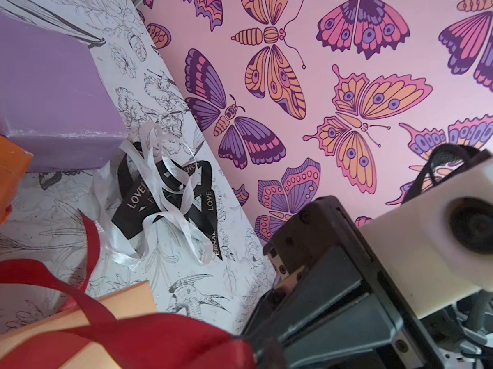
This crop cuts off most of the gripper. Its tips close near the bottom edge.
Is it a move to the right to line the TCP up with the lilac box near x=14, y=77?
No.
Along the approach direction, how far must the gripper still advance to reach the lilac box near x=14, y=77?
Approx. 21.2 centimeters.
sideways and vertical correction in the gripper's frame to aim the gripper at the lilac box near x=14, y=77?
Left: 22.3 centimeters, up: 6.4 centimeters.
